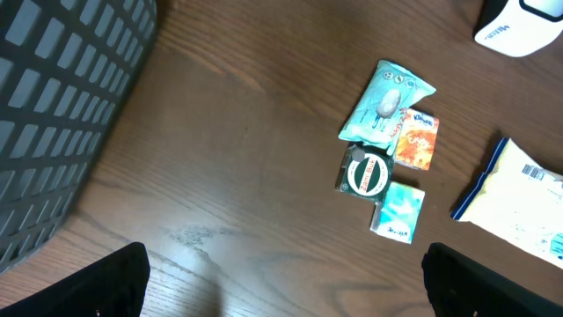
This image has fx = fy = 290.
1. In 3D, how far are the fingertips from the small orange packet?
34.5 cm
